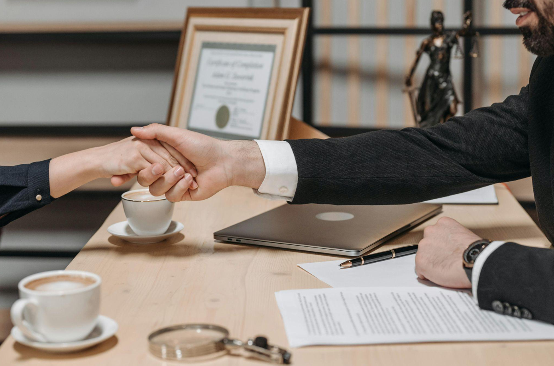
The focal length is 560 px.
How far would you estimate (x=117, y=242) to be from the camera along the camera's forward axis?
3.42ft

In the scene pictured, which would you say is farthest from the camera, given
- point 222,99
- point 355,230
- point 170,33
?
point 170,33

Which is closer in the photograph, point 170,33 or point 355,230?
point 355,230

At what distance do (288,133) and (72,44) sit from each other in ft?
3.64

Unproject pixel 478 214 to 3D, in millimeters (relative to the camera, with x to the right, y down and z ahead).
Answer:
(438, 68, 1219)

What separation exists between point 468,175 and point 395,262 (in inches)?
12.5

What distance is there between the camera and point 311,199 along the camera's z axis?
1.06 m

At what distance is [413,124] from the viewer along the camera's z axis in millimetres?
2191

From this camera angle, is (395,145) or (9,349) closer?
(9,349)

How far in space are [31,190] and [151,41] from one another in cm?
127

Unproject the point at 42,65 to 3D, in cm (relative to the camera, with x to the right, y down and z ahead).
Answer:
(-94, -47, 224)

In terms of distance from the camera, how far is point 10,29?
2.13m

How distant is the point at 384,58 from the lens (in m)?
2.13

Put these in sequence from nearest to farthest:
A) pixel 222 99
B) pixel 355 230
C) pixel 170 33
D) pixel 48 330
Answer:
1. pixel 48 330
2. pixel 355 230
3. pixel 222 99
4. pixel 170 33

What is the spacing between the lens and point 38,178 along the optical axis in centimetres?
105

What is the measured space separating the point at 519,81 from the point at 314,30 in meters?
0.78

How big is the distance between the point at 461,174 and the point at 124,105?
1.55 metres

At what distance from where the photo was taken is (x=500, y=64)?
206 centimetres

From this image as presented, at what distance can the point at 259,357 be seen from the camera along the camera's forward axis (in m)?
0.60

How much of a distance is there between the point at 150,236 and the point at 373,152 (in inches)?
17.8

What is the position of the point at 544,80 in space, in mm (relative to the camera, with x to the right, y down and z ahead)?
(505, -194, 1058)

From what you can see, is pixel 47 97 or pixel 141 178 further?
pixel 47 97

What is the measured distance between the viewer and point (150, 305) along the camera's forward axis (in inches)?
29.2
